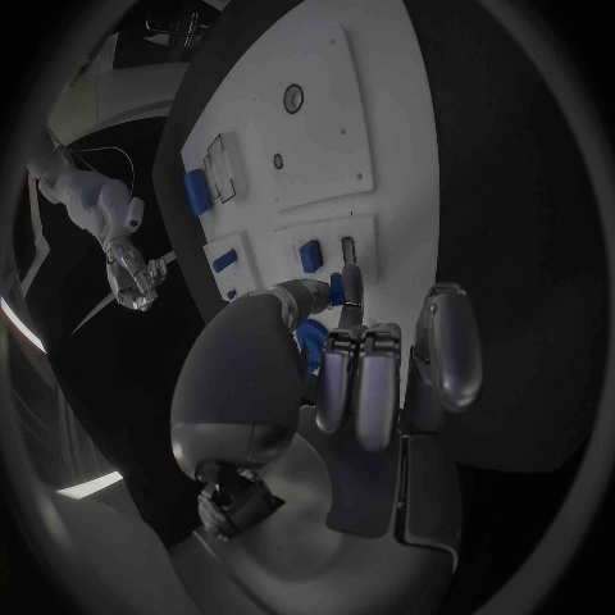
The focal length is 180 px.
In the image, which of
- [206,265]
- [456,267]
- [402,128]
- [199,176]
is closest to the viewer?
[402,128]

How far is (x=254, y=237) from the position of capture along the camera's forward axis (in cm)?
23.0

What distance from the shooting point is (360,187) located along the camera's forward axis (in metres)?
0.120

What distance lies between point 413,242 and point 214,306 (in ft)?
1.687

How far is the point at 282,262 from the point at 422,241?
0.520 feet

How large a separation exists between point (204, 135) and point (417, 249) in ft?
1.032

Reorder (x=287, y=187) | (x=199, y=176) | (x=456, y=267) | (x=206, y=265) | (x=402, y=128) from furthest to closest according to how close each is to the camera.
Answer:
(x=206, y=265)
(x=199, y=176)
(x=287, y=187)
(x=456, y=267)
(x=402, y=128)

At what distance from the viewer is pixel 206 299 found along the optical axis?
496 millimetres

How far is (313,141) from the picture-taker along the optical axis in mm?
120

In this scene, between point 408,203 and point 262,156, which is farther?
point 262,156

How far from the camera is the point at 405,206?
0.114 metres

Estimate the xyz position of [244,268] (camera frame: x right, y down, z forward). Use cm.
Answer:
(-10.2, -4.9, 25.6)

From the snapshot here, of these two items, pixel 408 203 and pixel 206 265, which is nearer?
pixel 408 203

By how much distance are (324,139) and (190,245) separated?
17.59 inches

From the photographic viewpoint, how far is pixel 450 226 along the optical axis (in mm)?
101

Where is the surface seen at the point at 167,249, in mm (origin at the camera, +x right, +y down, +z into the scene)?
(-1301, -431, 1236)

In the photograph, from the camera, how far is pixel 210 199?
0.790 ft

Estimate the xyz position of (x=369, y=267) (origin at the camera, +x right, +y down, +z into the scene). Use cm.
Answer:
(5.3, -2.9, 14.7)

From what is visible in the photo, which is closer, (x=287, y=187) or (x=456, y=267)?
(x=456, y=267)

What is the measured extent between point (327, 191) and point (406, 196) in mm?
66

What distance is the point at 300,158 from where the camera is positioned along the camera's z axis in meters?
0.134

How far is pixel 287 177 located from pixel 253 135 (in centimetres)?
6.8

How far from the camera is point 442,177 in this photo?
0.293 ft
